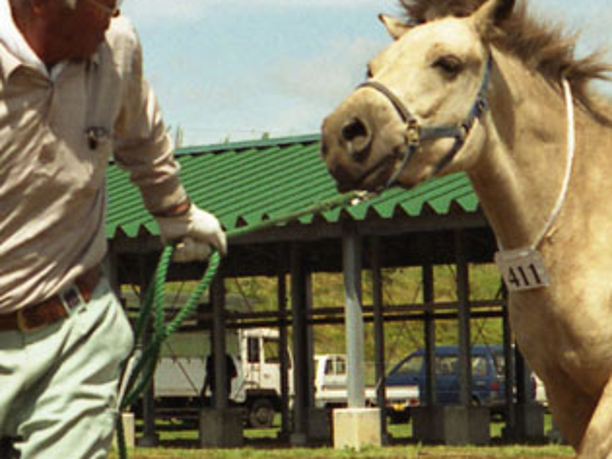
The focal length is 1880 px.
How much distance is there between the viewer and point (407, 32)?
24.3ft

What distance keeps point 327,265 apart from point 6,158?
32.8m

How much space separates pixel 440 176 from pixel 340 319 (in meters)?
27.2

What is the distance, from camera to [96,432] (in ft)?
16.6

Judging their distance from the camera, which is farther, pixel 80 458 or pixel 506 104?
pixel 506 104

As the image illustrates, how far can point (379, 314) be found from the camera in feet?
106

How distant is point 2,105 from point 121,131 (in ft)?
1.91

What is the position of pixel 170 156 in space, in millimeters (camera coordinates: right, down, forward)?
(-418, -224, 5760)

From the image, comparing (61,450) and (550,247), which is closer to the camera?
(61,450)

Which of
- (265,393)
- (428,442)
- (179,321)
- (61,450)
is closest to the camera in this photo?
(61,450)

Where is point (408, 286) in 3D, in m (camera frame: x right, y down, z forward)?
(4.00, 2.23, 73.23)

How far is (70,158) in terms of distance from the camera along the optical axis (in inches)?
202

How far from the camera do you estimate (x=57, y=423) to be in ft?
16.3

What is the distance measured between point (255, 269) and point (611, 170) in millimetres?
32611

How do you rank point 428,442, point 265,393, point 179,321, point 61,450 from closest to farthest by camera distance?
1. point 61,450
2. point 179,321
3. point 428,442
4. point 265,393

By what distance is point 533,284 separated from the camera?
279 inches

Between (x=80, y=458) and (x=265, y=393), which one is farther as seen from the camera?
(x=265, y=393)

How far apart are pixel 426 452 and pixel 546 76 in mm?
19754

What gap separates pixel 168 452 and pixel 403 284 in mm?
43048

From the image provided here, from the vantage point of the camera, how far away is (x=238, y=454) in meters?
28.6

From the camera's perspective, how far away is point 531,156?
7324 mm

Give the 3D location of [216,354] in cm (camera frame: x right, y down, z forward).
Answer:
(-162, 227, 3416)

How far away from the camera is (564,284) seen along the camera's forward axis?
7055 millimetres
